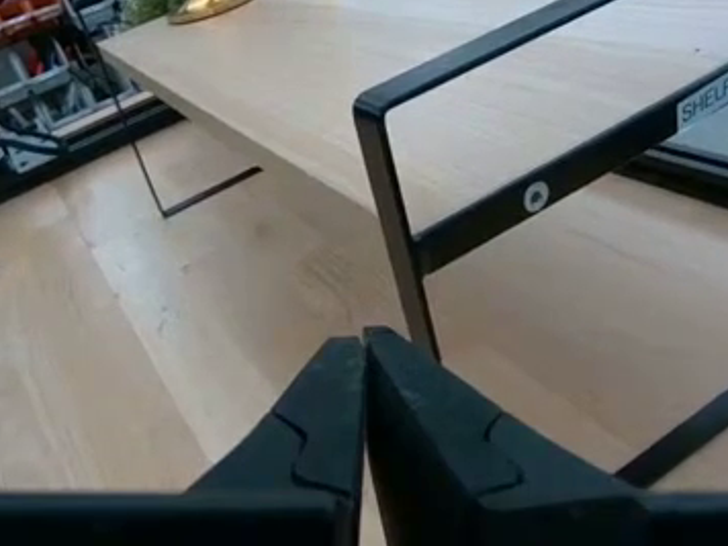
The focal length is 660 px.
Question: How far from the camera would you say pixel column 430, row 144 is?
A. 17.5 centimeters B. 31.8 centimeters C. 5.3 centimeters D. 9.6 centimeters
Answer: A

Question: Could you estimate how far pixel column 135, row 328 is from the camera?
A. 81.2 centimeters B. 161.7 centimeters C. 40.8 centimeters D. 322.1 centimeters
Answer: C

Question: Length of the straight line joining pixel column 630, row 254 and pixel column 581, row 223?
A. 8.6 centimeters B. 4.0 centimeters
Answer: B

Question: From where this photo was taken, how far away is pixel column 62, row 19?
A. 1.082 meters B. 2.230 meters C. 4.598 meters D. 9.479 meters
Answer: B

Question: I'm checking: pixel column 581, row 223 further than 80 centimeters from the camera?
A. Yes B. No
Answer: B

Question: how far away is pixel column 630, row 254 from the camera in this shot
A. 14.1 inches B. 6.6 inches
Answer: A

